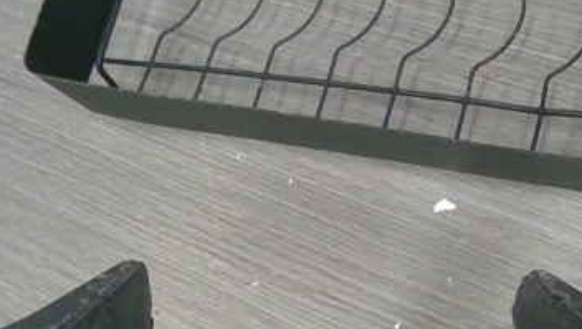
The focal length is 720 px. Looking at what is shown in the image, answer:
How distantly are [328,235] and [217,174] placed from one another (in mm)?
74

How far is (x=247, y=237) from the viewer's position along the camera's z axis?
38.1cm

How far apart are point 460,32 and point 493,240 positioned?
10.8cm

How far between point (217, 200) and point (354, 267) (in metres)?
0.086

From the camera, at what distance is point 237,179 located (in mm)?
393

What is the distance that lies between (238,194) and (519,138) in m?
0.150

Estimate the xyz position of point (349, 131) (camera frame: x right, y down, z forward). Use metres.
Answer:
(0.028, -0.015, 0.328)

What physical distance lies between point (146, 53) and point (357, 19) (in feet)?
0.404

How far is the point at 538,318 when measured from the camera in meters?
0.127

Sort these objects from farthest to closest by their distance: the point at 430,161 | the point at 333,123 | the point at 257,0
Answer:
the point at 257,0, the point at 430,161, the point at 333,123

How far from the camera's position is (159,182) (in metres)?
0.409

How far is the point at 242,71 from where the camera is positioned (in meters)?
0.380

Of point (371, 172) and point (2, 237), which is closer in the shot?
point (371, 172)

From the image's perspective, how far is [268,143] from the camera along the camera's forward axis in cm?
39.2

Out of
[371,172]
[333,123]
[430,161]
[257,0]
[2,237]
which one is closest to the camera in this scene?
[333,123]

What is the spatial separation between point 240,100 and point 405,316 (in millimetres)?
150

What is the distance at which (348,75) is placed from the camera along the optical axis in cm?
37.9

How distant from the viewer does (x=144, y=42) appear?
41.9 centimetres

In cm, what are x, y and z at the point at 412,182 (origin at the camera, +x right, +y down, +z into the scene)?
(6.2, 0.9, 35.9)

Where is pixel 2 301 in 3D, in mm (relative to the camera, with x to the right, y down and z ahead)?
(-165, 80, 422)

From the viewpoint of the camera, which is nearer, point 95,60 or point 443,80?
point 443,80

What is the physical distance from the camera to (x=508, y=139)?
341mm

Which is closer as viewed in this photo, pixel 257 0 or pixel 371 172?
pixel 371 172
